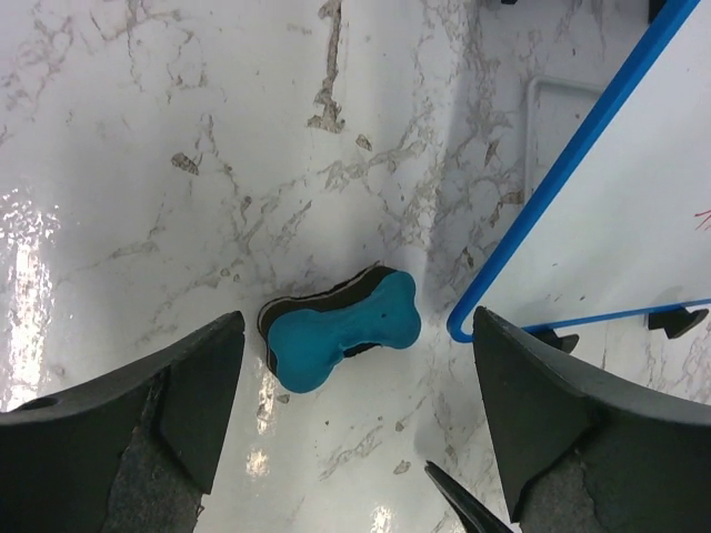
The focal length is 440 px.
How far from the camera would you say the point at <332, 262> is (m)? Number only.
0.203

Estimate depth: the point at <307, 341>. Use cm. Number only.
17.8

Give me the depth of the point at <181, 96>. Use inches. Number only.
6.4

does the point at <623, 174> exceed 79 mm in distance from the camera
yes

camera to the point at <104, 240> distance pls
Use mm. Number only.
158

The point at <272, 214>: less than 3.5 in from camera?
no

